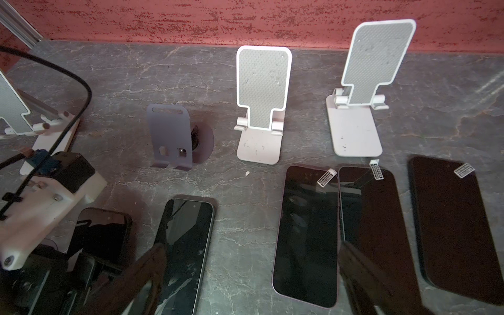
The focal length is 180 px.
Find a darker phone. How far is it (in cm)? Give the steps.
Pixel: (305, 268)
Edges: (278, 232), (338, 240)
Span in pixels = sqrt((338 - 278)**2 + (240 - 232)**2) = 61 px
True span ~ 7.1 cm
Depth = focal length * true span / span in pixels = 180 * 7.1 / 61 = 21.0 cm
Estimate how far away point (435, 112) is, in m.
0.284
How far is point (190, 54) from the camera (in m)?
0.409
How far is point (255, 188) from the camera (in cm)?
25.7
